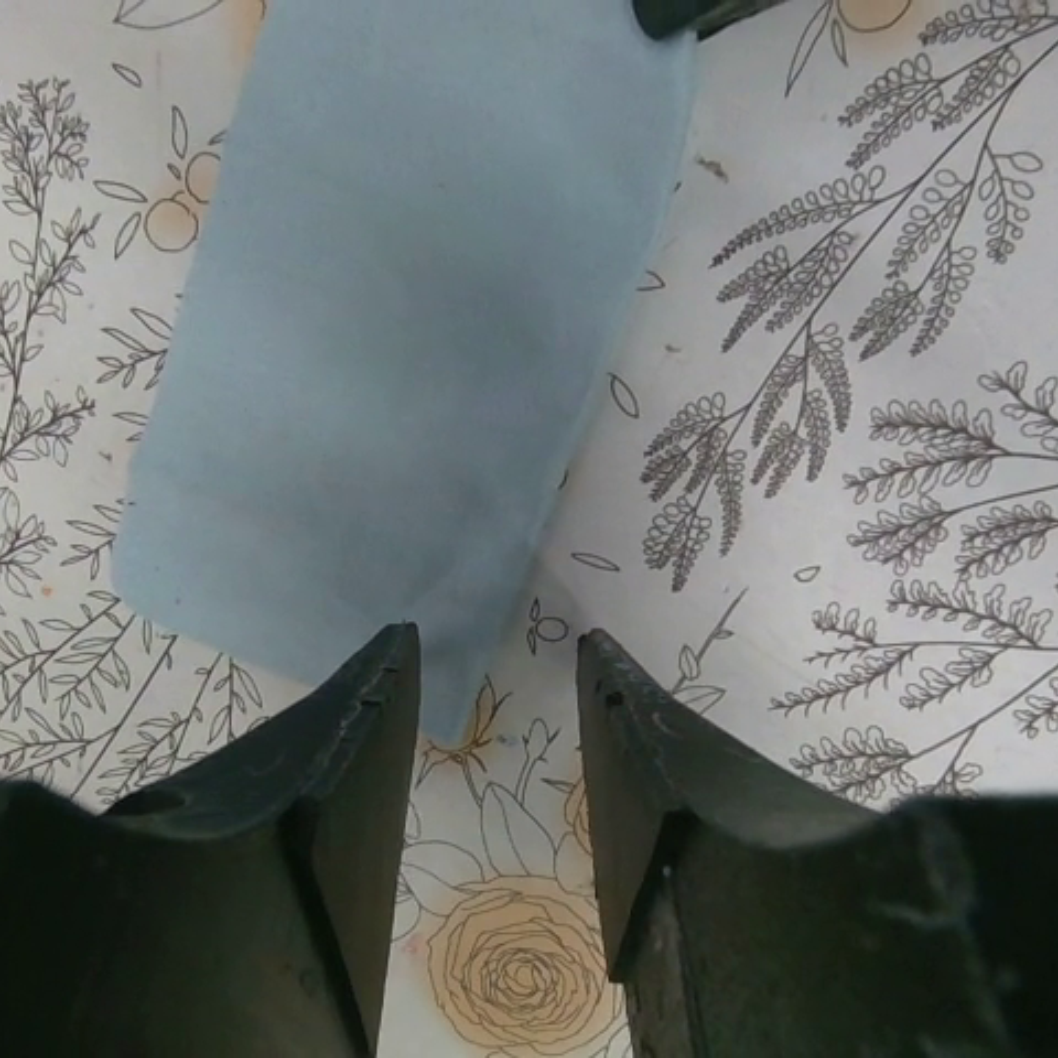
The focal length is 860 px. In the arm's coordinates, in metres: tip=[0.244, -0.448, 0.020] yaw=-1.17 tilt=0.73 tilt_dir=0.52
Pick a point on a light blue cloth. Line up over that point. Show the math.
Light blue cloth: at (446, 186)
Spot straight below the gripper: (498, 639)
Gap right in the picture ~ -0.010 m
Gap up in the picture ~ 0.077 m
Picture right, in the arm's axes = (cos(yaw), sin(yaw)) = (cos(-1.17), sin(-1.17)) = (0.390, -0.921)
Picture up, in the arm's axes = (-sin(yaw), cos(yaw)) = (0.921, 0.390)
Move = gap right * picture right + gap up * picture up = -0.010 * (0.390, -0.921) + 0.077 * (0.921, 0.390) = (0.067, 0.039) m
Target = tip + move = (0.244, -0.448) + (0.067, 0.039) = (0.311, -0.409) m
Distance to move = sqrt(0.067**2 + 0.039**2) = 0.078 m
Lined up before moving (within 0.02 m)? 0.078 >= 0.02, so no
